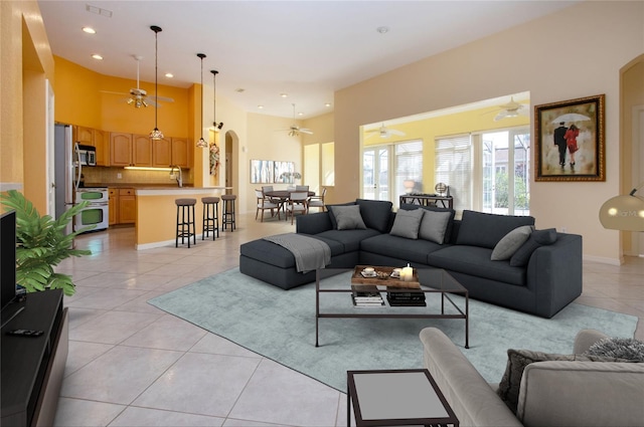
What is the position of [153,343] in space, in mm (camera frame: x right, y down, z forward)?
(-1194, 920, 2426)

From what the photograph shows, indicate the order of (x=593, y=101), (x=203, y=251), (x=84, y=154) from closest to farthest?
(x=593, y=101)
(x=203, y=251)
(x=84, y=154)

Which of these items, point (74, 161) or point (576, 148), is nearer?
point (576, 148)

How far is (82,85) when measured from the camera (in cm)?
728

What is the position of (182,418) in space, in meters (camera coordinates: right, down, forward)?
(-0.67, 0.99, 1.64)

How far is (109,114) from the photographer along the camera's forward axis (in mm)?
7926

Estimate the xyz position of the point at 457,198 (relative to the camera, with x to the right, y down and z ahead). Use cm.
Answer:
(352, -39, 890)

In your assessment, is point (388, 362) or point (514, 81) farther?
point (514, 81)

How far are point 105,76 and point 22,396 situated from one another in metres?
8.69

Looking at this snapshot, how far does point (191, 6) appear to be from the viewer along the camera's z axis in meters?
4.71

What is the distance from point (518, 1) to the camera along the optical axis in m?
4.53

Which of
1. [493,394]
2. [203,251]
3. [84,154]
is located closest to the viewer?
[493,394]

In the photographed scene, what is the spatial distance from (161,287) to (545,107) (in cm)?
565

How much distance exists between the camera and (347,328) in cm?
267

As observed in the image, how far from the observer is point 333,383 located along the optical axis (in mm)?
1932

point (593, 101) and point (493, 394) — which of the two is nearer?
point (493, 394)

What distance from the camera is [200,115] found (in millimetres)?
8305

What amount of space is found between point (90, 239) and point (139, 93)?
3002mm

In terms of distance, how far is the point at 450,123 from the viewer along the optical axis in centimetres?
888

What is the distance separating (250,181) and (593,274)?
379 inches

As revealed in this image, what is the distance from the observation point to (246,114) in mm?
11070

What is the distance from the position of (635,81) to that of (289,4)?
5.17 metres

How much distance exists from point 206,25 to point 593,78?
5.54 metres
